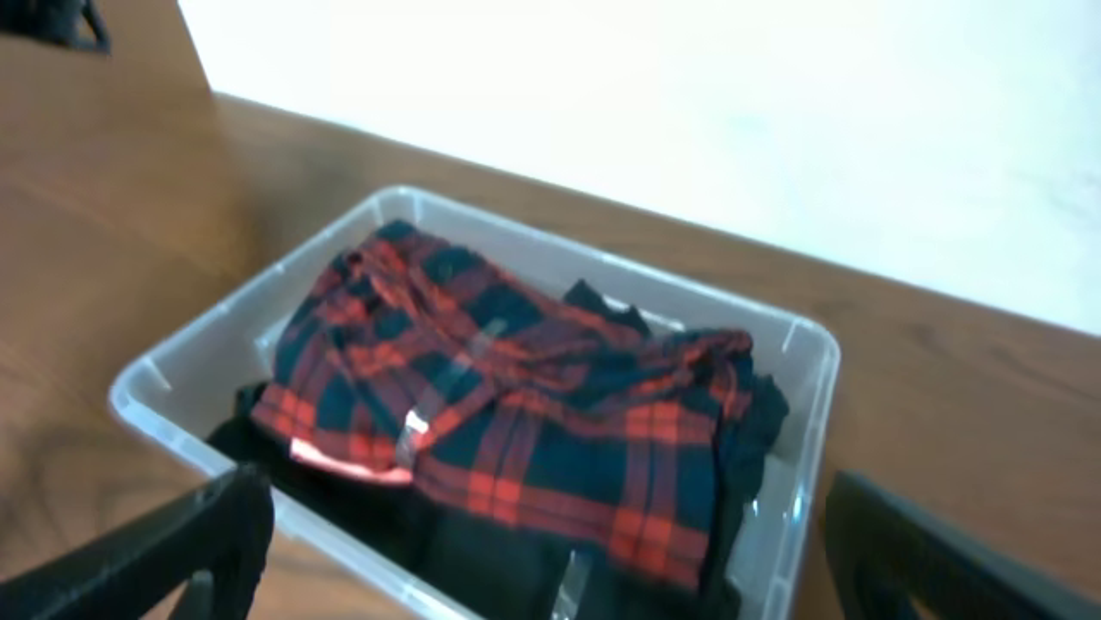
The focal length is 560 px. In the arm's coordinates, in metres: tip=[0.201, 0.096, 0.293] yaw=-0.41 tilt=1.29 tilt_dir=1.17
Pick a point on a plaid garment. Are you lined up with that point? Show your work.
Plaid garment: pixel (578, 438)
Going straight down, the gripper lands: below the image
Gap right in the image: about 0.014 m
Gap up in the image: about 0.141 m
Image right, in the arm's axes = (cos(yaw), sin(yaw)) = (cos(-0.41), sin(-0.41)) = (0.917, -0.399)
Image up, in the arm's axes = (-sin(yaw), cos(yaw)) = (0.399, 0.917)
Move = gap right * image right + gap up * image up = 0.014 * (0.917, -0.399) + 0.141 * (0.399, 0.917) = (0.069, 0.124) m
Target = tip + move = (0.201, 0.096) + (0.069, 0.124) = (0.270, 0.220) m
Length of the move = sqrt(0.069^2 + 0.124^2) = 0.142 m
Lined up (within 0.02 m)? 0.142 >= 0.02, so no
